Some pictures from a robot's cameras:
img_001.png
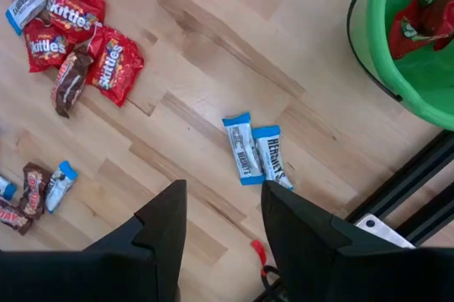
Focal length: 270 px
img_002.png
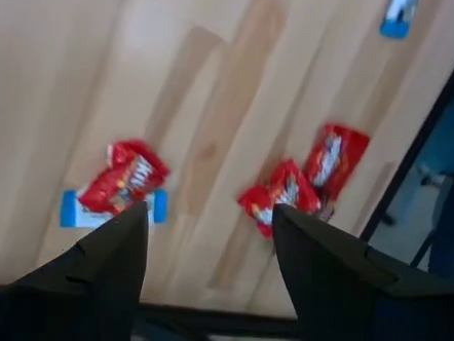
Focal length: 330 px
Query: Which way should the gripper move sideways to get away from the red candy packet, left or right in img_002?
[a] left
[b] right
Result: a
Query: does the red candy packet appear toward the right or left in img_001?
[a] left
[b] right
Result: a
